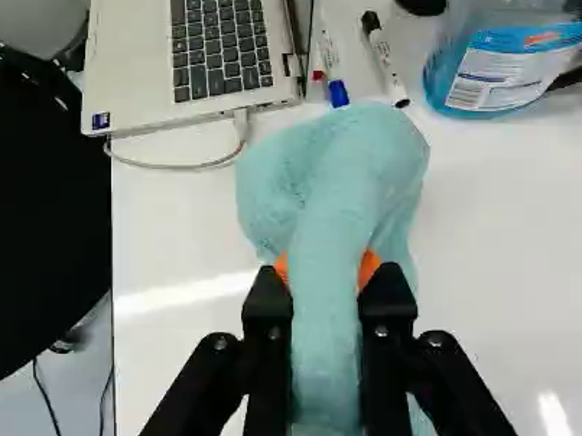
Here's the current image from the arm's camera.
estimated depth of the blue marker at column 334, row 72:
343 millimetres
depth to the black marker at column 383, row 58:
337 millimetres
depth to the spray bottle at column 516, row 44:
221 millimetres
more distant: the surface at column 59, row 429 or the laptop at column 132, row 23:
the surface at column 59, row 429
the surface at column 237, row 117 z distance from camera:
347 millimetres
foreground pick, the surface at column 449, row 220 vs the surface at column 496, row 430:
the surface at column 496, row 430
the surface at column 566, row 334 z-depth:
262 millimetres
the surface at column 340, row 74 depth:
345 millimetres
